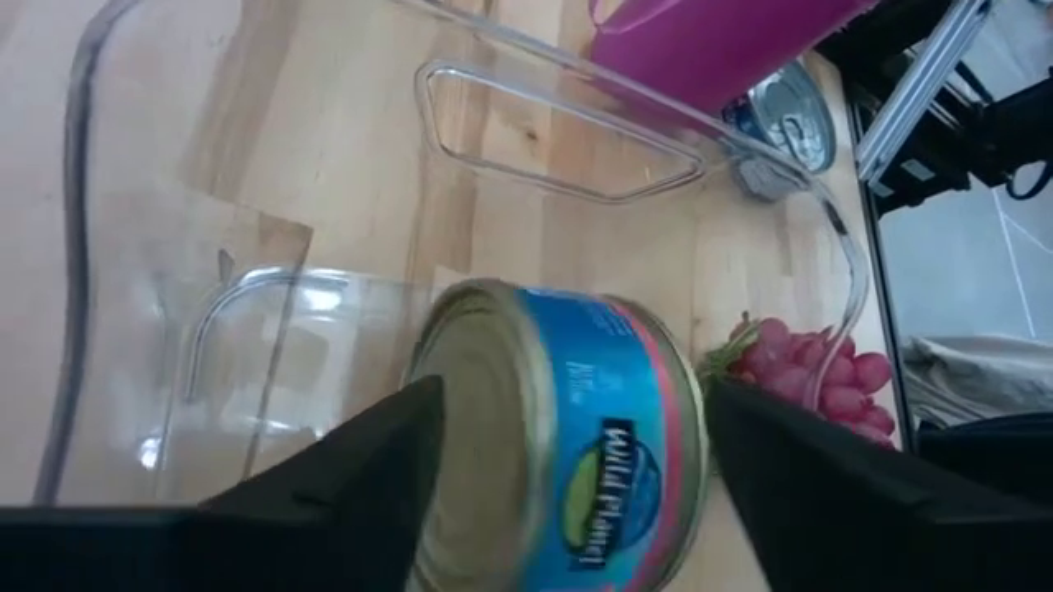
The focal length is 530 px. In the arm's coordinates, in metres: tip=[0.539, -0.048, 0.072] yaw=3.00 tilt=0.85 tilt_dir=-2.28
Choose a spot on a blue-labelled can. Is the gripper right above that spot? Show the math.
Blue-labelled can: pixel (566, 443)
Spot straight below the gripper: (580, 394)
Gap right in the picture ≈ -0.008 m
Gap up in the picture ≈ -0.010 m
Picture right, in the arm's axes = (cos(yaw), sin(yaw)) = (cos(3.00), sin(3.00)) = (-0.990, 0.141)
Picture up, in the arm's axes = (-sin(yaw), cos(yaw)) = (-0.141, -0.990)
Move = gap right · picture right + gap up · picture up = -0.008 · (-0.990, 0.141) + (-0.010) · (-0.141, -0.990) = (0.009, 0.009) m
New position = tip + move = (0.539, -0.048) + (0.009, 0.009) = (0.548, -0.039) m
Distance to move = √(0.009² + 0.009²) = 0.013 m
Lined up (within 0.02 m)? 0.013 < 0.02, so yes
